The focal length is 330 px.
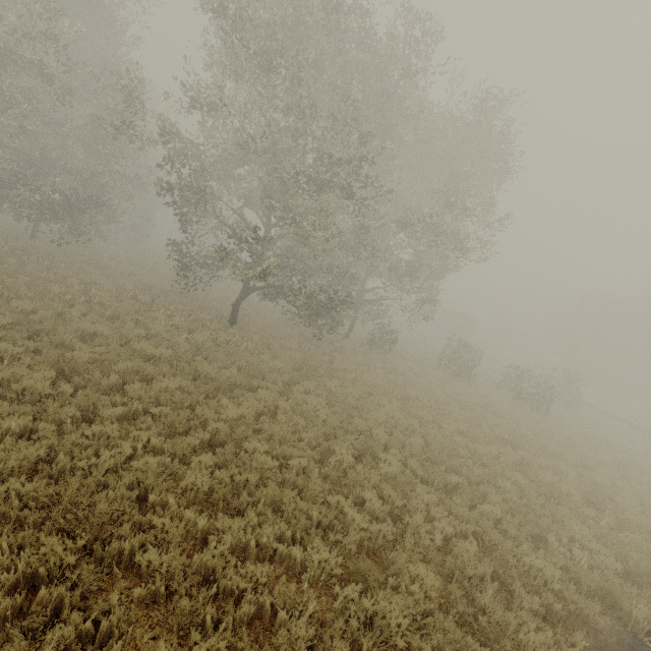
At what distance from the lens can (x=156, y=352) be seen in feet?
34.5

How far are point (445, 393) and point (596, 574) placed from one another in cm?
1181

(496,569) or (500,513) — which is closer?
(496,569)

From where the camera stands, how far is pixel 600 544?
8.06m

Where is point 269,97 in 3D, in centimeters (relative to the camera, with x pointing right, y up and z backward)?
(-210, 850, -1212)

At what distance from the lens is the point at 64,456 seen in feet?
19.0

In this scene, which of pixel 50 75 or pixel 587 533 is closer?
pixel 587 533

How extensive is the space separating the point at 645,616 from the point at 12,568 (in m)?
10.8

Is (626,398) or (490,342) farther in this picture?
(490,342)

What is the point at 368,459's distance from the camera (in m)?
8.86

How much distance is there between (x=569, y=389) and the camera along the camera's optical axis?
94.5 feet

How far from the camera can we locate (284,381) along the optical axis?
12.6 meters

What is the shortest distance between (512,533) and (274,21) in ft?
54.8

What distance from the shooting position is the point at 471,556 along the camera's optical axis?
251 inches

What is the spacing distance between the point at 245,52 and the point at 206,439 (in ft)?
40.8

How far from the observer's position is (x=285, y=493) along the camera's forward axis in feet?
20.6

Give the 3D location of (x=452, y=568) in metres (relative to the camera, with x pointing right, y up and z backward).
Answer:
(2.38, -4.57, -6.13)

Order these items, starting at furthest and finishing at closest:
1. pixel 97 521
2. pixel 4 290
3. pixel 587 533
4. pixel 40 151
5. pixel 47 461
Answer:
pixel 40 151 → pixel 4 290 → pixel 587 533 → pixel 47 461 → pixel 97 521

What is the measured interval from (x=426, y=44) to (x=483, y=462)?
16764mm

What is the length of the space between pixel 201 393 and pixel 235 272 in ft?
18.6

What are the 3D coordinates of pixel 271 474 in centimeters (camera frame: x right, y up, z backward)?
(-114, -311, -679)

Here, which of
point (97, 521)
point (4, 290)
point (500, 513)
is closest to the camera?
point (97, 521)

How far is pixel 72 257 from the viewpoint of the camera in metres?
21.0
